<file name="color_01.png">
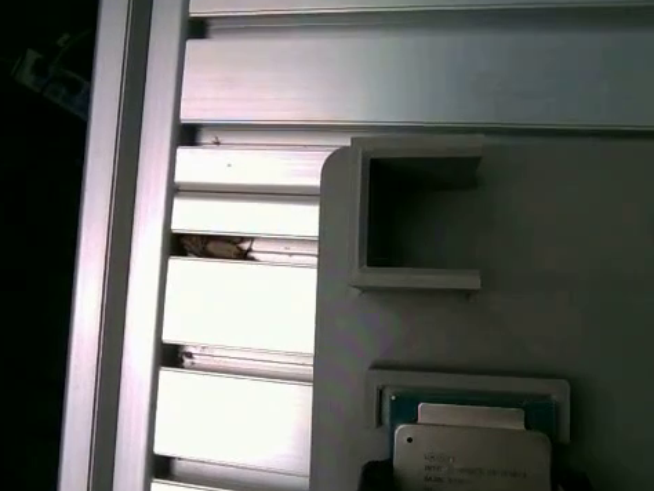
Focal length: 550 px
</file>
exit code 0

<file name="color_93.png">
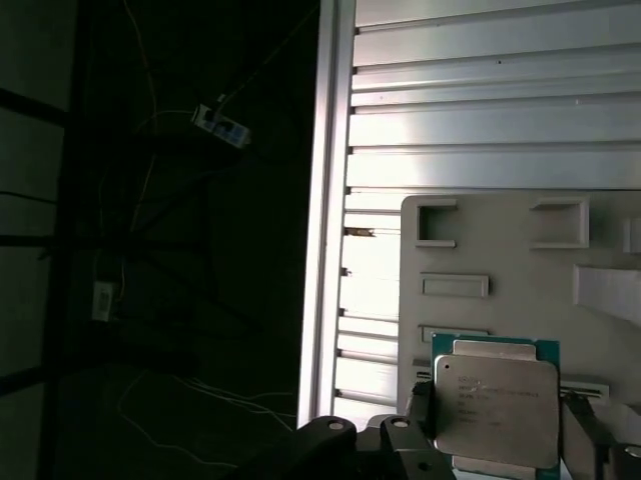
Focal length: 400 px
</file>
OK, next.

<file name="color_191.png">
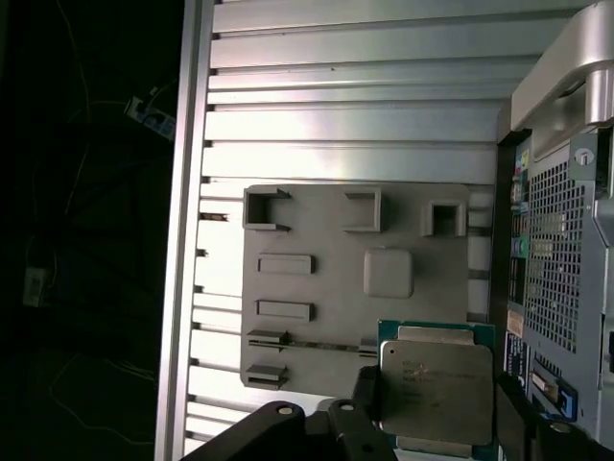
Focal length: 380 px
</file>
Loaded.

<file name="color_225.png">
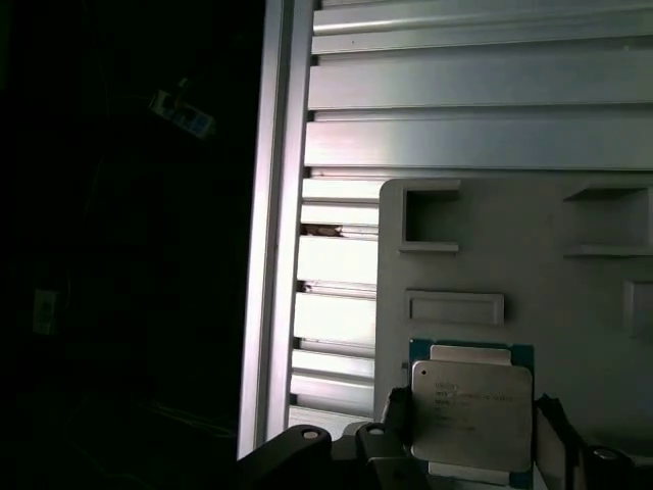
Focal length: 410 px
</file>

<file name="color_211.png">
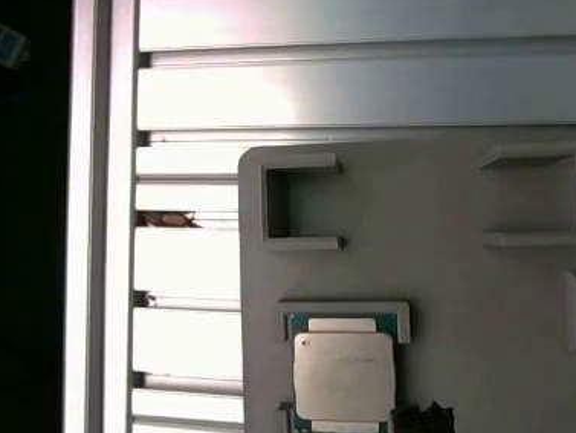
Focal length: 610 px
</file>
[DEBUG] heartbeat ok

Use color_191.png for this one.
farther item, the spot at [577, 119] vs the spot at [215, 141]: the spot at [215, 141]
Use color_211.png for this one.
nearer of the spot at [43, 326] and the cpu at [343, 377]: the cpu at [343, 377]
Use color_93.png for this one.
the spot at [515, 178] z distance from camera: 33.1 cm
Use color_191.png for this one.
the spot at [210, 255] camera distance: 39.0 cm
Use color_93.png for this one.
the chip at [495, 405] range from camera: 15.3 cm
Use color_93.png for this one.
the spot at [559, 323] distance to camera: 31.6 cm
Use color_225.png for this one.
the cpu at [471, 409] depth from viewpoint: 15.5 cm
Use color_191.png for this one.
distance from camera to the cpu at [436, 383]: 15.5 cm
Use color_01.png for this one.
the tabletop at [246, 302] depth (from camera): 17.7 cm
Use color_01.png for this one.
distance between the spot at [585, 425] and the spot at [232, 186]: 12.8 cm
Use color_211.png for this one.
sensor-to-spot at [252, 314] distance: 27.6 cm
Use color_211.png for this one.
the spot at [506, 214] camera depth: 26.4 cm
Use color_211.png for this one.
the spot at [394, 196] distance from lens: 27.0 cm
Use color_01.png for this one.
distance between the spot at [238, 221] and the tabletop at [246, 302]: 2.7 cm
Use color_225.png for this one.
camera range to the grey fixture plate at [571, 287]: 22.4 cm
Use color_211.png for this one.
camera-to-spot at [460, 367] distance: 26.5 cm
